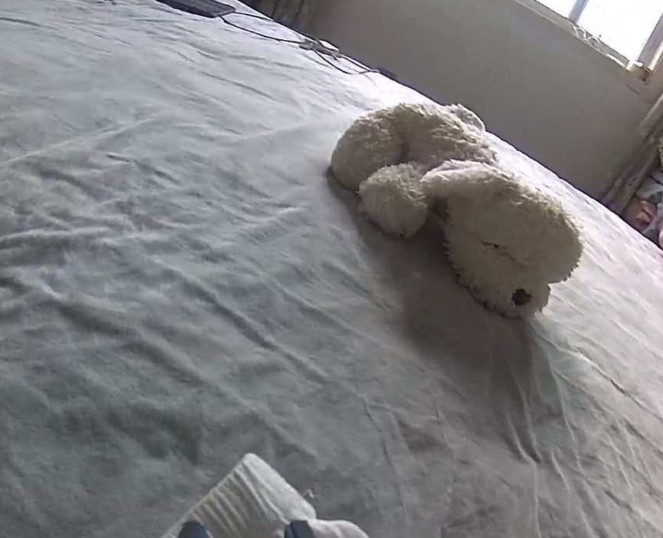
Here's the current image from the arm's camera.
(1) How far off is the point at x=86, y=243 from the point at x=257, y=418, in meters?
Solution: roughly 0.145 meters
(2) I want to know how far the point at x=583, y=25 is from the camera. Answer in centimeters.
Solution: roughly 228.4 centimeters
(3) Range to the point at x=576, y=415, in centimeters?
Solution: roughly 41.2 centimeters
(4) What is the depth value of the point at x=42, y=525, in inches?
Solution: roughly 6.4 inches
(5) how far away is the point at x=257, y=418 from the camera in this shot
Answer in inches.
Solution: roughly 9.9 inches
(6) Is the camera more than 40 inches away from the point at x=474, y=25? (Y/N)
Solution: Y
